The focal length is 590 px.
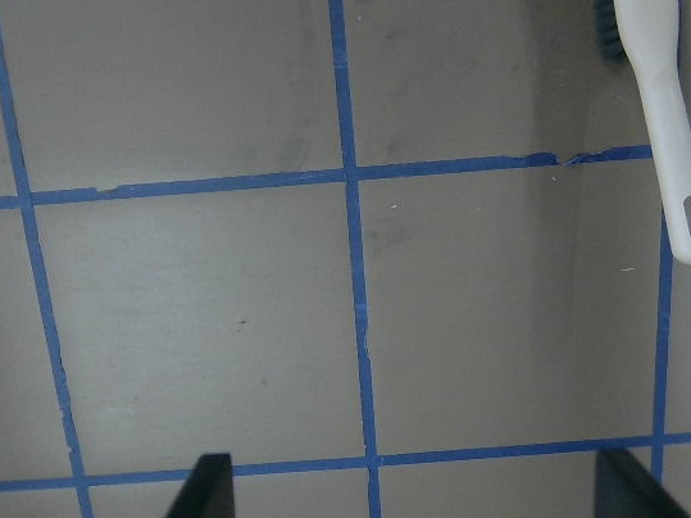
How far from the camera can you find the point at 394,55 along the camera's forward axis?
420 mm

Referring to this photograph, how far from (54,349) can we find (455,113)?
365mm

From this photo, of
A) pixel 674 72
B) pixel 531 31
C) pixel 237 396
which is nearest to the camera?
pixel 674 72

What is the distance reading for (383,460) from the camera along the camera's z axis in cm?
50.0

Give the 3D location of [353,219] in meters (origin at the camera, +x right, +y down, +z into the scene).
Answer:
(0.006, -0.030, 0.451)

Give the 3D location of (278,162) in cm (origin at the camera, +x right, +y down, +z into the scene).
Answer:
(-4.9, -7.2, 44.2)

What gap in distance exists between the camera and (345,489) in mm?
508

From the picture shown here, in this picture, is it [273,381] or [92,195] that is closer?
[92,195]

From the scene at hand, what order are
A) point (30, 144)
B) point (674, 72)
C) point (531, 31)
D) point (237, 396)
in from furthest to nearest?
point (237, 396) > point (30, 144) > point (531, 31) > point (674, 72)

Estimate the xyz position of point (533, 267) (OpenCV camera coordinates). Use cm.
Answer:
(14.6, 0.6, 45.4)

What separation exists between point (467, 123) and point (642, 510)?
1.139 feet

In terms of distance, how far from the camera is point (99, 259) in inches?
18.35

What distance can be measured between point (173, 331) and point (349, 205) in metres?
0.17

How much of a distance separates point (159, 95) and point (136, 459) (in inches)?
11.76

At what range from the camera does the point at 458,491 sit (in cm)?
50.5

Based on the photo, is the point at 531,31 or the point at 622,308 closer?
the point at 531,31

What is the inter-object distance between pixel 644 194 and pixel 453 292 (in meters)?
0.16

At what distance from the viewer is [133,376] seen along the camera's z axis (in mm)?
489

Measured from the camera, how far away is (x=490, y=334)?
469mm

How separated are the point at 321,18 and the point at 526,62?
15.0 centimetres

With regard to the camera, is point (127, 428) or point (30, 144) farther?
point (127, 428)

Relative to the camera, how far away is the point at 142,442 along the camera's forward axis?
1.654ft

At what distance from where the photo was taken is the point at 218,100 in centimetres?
43.2
